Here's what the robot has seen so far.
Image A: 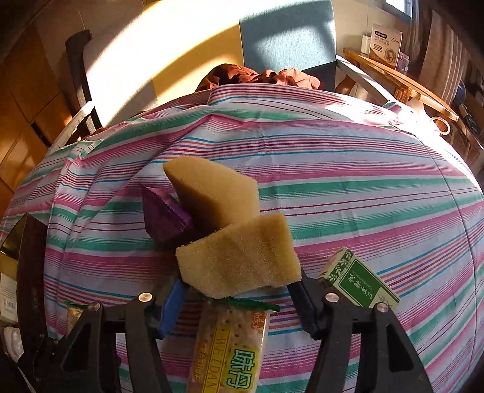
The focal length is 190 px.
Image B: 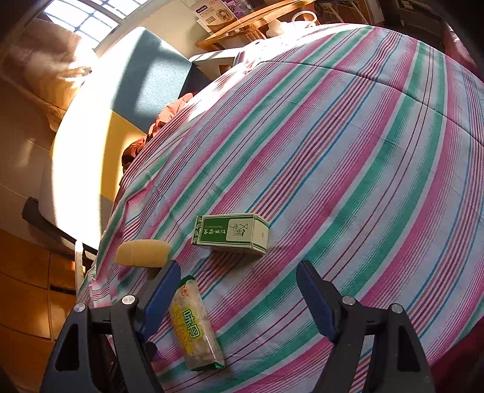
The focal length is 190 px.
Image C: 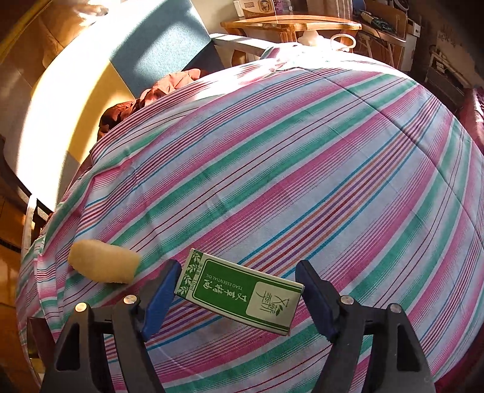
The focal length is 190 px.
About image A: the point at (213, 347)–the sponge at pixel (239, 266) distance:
67 millimetres
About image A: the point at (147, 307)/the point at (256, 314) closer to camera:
the point at (147, 307)
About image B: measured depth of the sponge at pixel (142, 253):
202 millimetres
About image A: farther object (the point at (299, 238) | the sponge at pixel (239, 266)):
the point at (299, 238)
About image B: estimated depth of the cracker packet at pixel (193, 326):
157 millimetres
